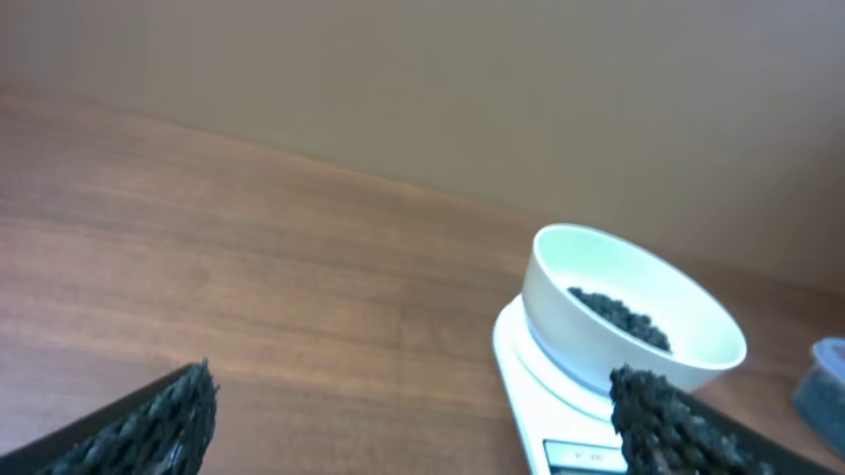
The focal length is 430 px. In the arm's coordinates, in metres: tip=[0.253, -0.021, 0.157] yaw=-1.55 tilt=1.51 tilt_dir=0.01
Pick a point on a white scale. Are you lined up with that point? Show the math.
White scale: pixel (561, 411)
Spot straight below the gripper: below the picture
Error right in the picture ≈ 0.148 m
Error up in the picture ≈ 0.140 m
Picture right, in the arm's axes = (cos(yaw), sin(yaw)) = (cos(-1.55), sin(-1.55)) = (0.021, -1.000)
Picture up, in the arm's axes = (-sin(yaw), cos(yaw)) = (1.000, 0.021)
Move = error right × picture right + error up × picture up = 0.148 × (0.021, -1.000) + 0.140 × (1.000, 0.021) = (0.143, -0.145) m
New position = tip + move = (0.253, -0.021) + (0.143, -0.145) = (0.396, -0.166) m
Length of the move = √(0.143² + (-0.145)²) = 0.204 m
Lined up (within 0.02 m)? 0.204 ≥ 0.02, so no
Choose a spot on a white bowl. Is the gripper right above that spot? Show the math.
White bowl: pixel (582, 257)
Spot straight below the gripper: below the picture
Error right in the picture ≈ 0.183 m
Error up in the picture ≈ 0.277 m
Picture right, in the arm's axes = (cos(yaw), sin(yaw)) = (cos(-1.55), sin(-1.55)) = (0.021, -1.000)
Picture up, in the arm's axes = (-sin(yaw), cos(yaw)) = (1.000, 0.021)
Move = error right × picture right + error up × picture up = 0.183 × (0.021, -1.000) + 0.277 × (1.000, 0.021) = (0.281, -0.177) m
New position = tip + move = (0.253, -0.021) + (0.281, -0.177) = (0.534, -0.198) m
Length of the move = √(0.281² + (-0.177)²) = 0.332 m
Lined up (within 0.02 m)? 0.332 ≥ 0.02, so no
